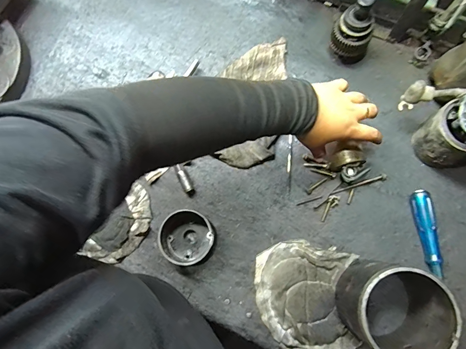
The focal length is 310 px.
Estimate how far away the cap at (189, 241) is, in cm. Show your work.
Edge pixels: (157, 238), (216, 238)
Physical size ~ 9.1 cm
Size in the image = 216 - 157 = 59 px
Distance = focal length * physical size / size in the image = 310 * 9.1 / 59 = 47.8 cm
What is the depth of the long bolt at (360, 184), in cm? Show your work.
Edge pixels: (329, 194), (386, 176)
Physical size ~ 9.6 cm
Size in the image = sqrt((386 - 329)**2 + (194 - 176)**2) = 60 px
Distance = focal length * physical size / size in the image = 310 * 9.6 / 60 = 49.6 cm
